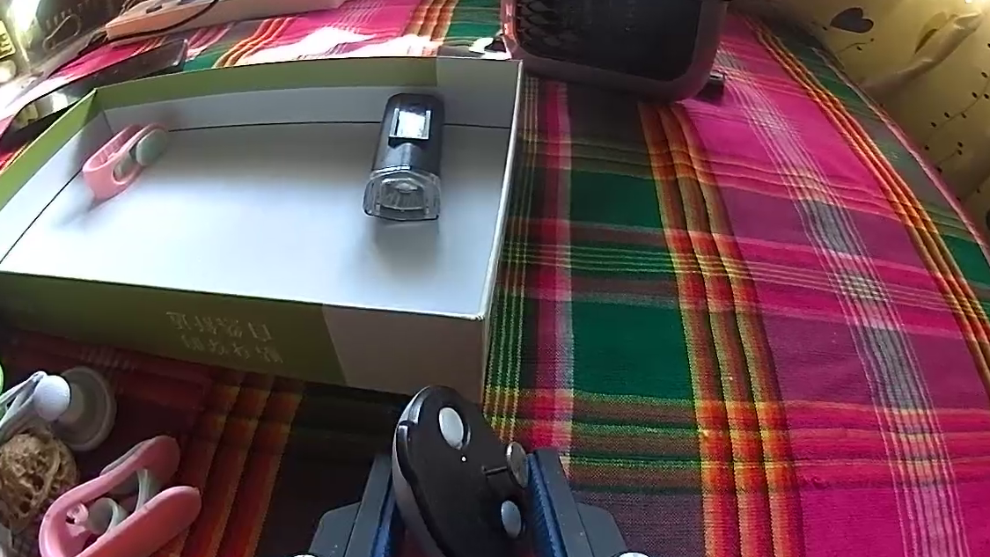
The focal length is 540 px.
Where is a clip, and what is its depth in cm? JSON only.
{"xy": [113, 167], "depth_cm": 21.3}
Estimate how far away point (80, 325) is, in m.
0.149
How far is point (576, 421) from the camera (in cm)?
14.3
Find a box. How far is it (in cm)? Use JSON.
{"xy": [413, 346], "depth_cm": 12.9}
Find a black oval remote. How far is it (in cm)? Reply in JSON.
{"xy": [461, 495], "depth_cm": 10.1}
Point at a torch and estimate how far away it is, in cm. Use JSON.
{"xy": [406, 170], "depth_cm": 18.1}
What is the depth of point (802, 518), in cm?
12.0
